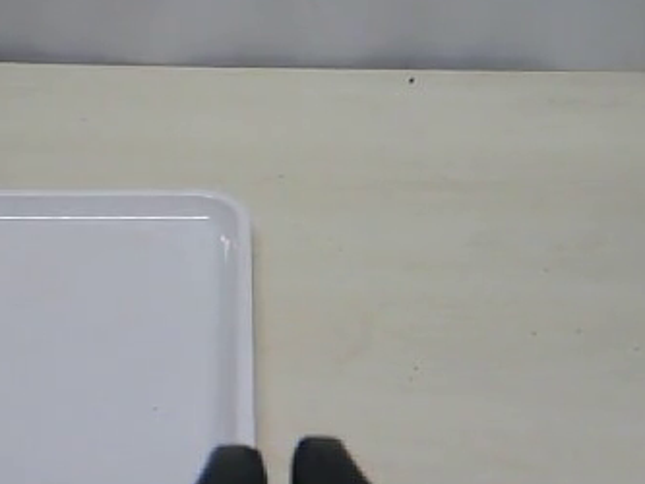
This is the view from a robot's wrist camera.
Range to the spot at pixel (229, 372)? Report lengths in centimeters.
about 42.9 cm
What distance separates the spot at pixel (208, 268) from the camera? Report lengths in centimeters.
about 50.0 cm
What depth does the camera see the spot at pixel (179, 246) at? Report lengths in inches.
about 20.3 in
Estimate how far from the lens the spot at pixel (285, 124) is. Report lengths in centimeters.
about 66.9 cm
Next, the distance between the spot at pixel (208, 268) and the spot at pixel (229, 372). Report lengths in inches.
about 3.4 in
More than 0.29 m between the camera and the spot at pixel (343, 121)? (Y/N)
Y
